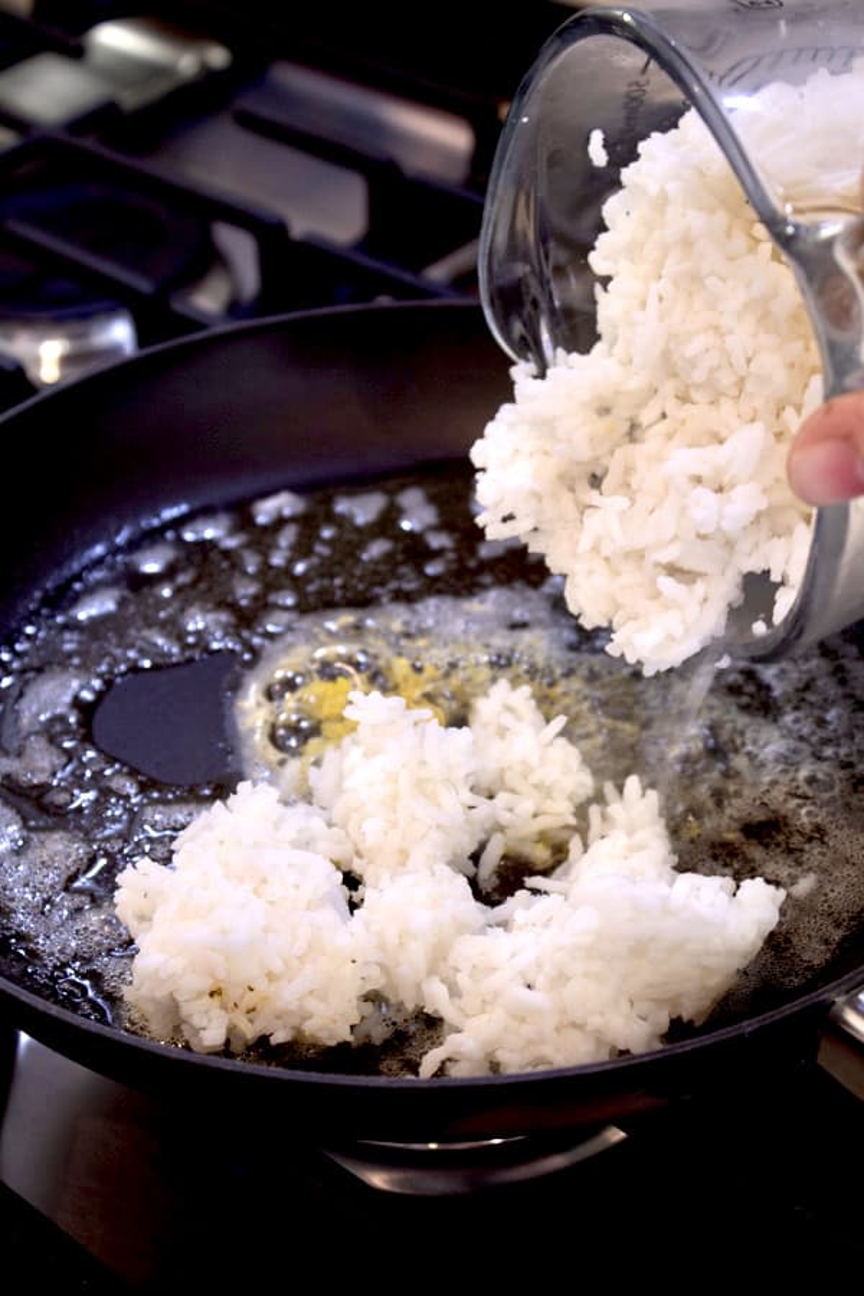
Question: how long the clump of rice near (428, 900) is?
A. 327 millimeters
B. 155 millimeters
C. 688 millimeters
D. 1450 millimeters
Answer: B

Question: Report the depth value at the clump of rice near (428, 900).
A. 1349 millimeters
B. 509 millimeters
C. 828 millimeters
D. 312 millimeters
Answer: B

